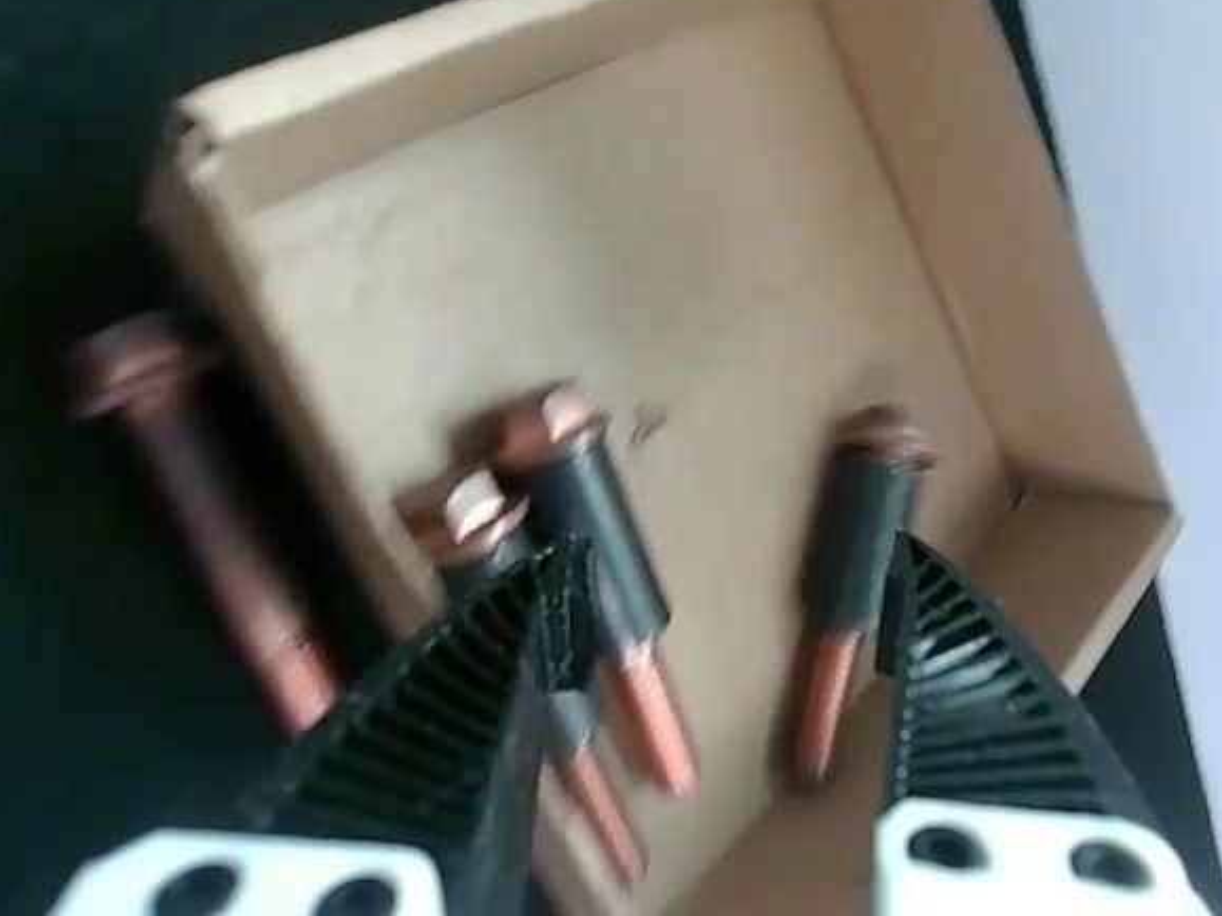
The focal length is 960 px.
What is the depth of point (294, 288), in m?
0.168
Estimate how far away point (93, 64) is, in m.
0.156
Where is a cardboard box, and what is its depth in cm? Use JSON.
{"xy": [716, 172], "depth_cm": 22.9}
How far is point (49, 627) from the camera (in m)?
0.145
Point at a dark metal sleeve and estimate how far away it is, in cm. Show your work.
Location: (866, 494)
Edges: (828, 630), (877, 458)
Apparent size = sqrt((877 - 828)**2 + (630 - 458)**2) = 179 px
True size ~ 4.3 cm
Distance from the camera = focal length * true size / apparent size = 960 * 4.3 / 179 = 23.1 cm
